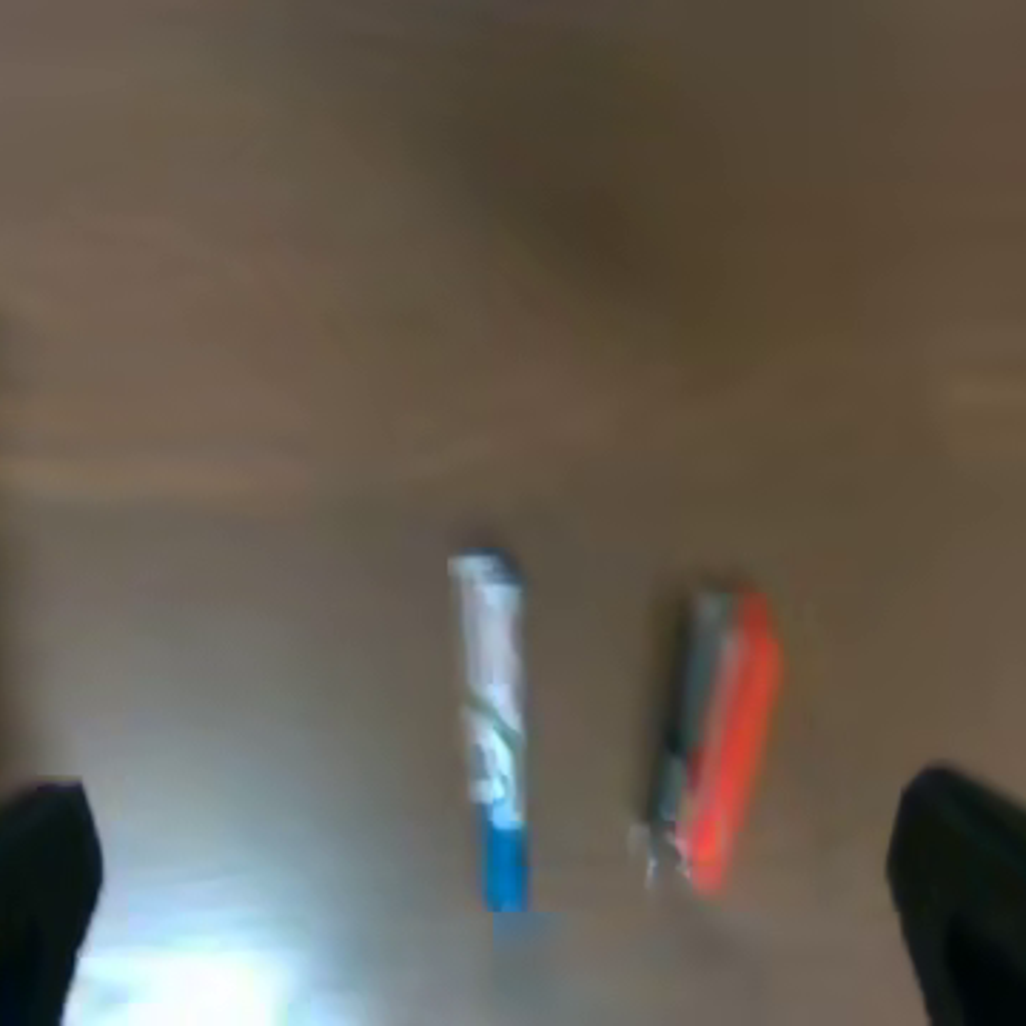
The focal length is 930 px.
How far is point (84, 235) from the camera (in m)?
0.369
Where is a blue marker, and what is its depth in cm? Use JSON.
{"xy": [494, 722], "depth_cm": 37.0}
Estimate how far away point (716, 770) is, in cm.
36.3
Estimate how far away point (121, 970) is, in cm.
34.6
